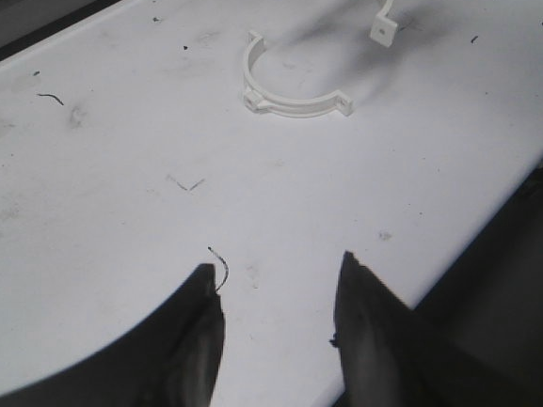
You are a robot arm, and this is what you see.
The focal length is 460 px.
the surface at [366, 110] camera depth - 46.9 cm.
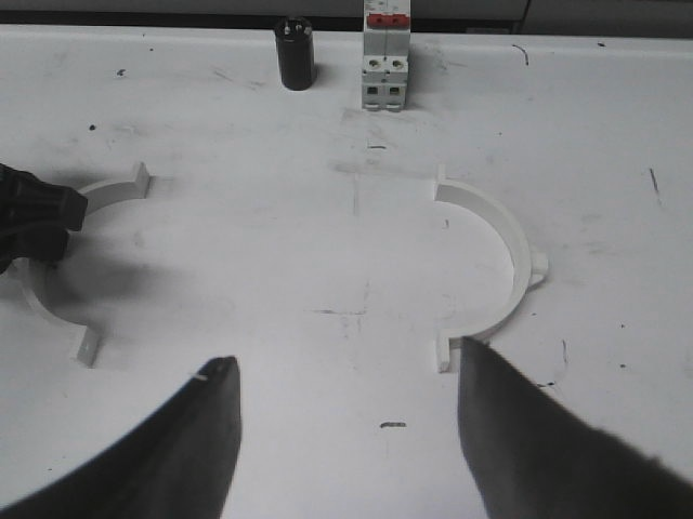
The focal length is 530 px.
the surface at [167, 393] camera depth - 33.4 cm.
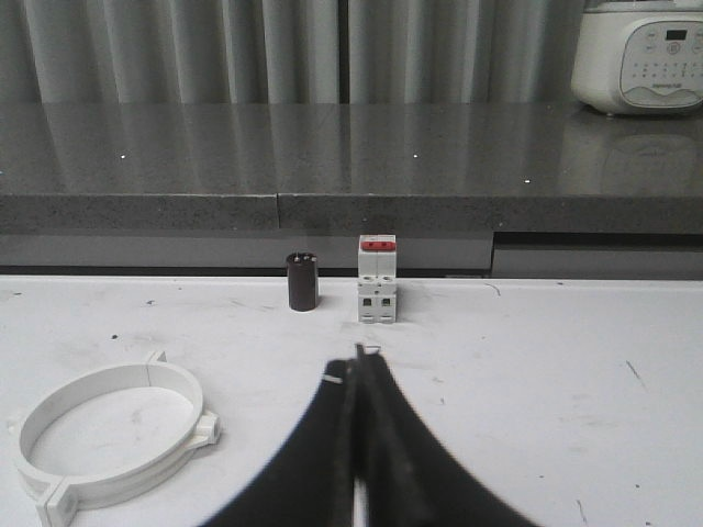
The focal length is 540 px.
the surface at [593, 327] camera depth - 49.8 cm.
